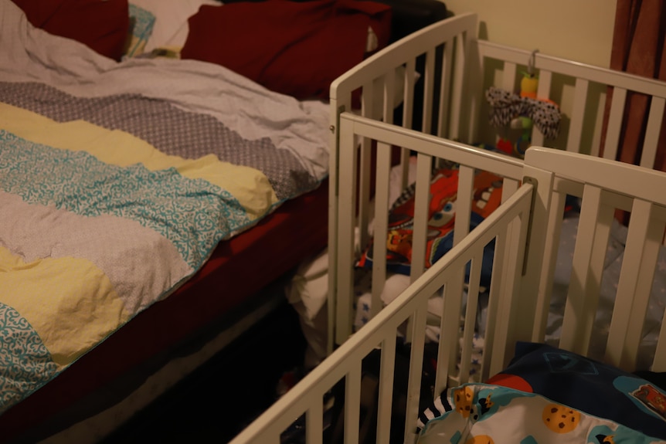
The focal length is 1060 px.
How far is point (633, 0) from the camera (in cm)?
258.6
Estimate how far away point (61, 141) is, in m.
2.75
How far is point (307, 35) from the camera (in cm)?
293.7
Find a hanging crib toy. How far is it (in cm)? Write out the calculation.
Position in the image: (522, 113)
Opposite edges: (519, 156), (532, 51)
Span in the image = √((532 − 519)² + (156 − 51)²) = 106 px
Physical span ≈ 28.7 cm
Depth = focal length × physical span ÷ span in the image = 1060 × 28.7 ÷ 106 = 287.0 cm
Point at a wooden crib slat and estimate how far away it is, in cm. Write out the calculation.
Position in the image: (344, 233)
Opposite edges: (343, 341), (348, 122)
Span in the image = √((348 − 343)² + (341 − 122)²) = 219 px
Physical span ≈ 54.3 cm
Depth = focal length × physical span ÷ span in the image = 1060 × 54.3 ÷ 219 = 262.8 cm
